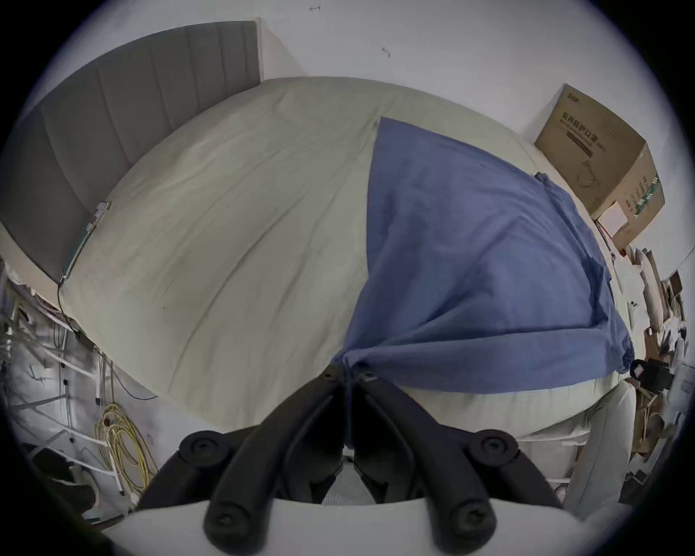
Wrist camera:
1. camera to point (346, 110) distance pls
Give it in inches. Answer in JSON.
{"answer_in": 13.8}
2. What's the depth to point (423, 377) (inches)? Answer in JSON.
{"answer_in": 5.6}
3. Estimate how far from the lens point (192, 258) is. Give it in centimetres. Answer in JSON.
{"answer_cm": 16.1}
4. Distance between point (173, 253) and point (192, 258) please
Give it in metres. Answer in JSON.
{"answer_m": 0.031}
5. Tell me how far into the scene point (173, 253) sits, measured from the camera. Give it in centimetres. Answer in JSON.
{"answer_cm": 16.2}
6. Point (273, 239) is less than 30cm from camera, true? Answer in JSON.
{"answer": true}
